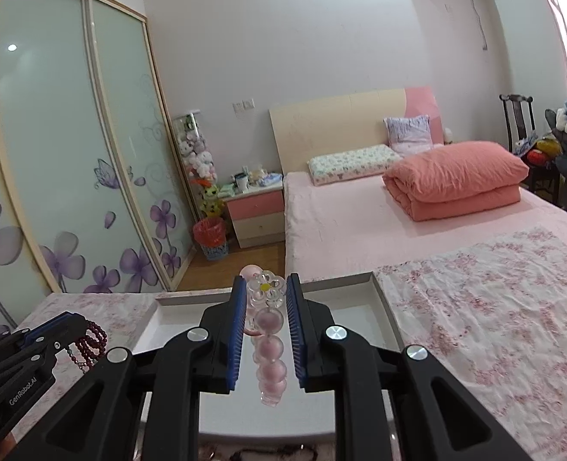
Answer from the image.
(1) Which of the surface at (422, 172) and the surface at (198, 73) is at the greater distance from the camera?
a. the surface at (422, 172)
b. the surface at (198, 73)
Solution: b. the surface at (198, 73)
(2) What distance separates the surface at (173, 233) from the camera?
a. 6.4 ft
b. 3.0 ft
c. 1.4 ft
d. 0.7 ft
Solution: a. 6.4 ft
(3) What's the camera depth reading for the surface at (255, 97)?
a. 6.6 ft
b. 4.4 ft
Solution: a. 6.6 ft
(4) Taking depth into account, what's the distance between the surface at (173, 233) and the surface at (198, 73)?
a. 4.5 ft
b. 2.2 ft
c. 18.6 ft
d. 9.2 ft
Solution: a. 4.5 ft
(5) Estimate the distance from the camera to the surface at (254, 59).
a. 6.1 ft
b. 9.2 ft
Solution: a. 6.1 ft
